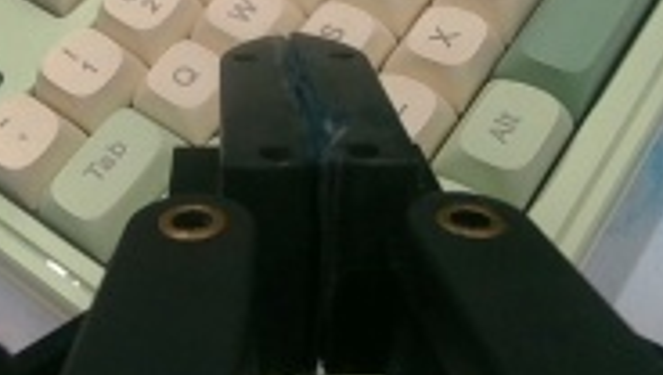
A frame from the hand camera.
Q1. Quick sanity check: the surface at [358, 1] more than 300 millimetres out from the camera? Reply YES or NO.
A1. NO

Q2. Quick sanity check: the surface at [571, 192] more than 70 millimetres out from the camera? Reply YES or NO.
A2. YES

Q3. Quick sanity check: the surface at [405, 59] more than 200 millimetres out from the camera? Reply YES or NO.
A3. NO

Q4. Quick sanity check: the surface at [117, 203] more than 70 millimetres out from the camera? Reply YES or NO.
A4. YES

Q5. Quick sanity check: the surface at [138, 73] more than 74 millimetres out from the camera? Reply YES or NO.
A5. YES

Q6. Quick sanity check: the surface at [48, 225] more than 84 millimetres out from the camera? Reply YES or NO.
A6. YES

